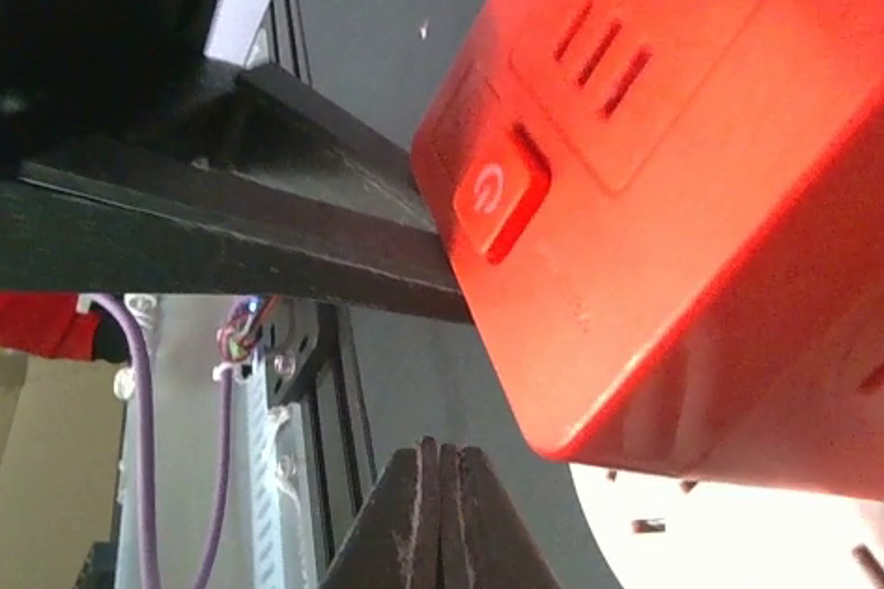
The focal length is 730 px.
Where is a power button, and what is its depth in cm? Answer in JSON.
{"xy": [503, 186], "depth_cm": 8.3}
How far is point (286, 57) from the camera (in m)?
0.561
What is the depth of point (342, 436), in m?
0.319
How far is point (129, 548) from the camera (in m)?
0.668
